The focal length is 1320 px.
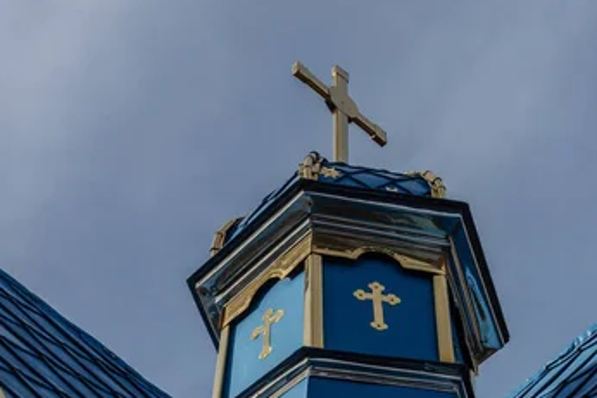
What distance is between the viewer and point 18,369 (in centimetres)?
608

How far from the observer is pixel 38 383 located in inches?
243

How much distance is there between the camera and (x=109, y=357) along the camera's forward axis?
8.49 metres

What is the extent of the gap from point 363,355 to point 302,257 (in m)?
1.46

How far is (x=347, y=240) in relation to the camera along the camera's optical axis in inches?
422

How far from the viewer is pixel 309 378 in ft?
30.4

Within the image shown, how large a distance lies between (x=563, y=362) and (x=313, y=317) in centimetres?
236

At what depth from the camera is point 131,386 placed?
8015 millimetres

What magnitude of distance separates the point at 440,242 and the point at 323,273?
3.86 feet

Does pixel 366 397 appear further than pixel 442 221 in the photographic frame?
No

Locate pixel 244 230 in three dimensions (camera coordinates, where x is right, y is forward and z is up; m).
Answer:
(-0.47, 11.41, -0.27)

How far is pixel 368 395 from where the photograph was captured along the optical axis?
9.17 metres

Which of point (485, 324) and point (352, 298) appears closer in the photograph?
point (352, 298)

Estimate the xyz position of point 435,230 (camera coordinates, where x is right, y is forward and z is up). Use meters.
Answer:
(1.15, 11.03, -0.26)

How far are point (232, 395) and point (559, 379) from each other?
3.56 meters

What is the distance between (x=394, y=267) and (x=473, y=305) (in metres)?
1.25

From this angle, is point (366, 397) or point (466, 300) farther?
point (466, 300)

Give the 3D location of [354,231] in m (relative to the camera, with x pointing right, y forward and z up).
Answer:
(0.46, 10.79, -0.27)

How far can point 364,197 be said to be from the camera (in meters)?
10.8

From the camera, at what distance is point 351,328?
10023 millimetres

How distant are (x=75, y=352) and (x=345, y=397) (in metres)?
2.25
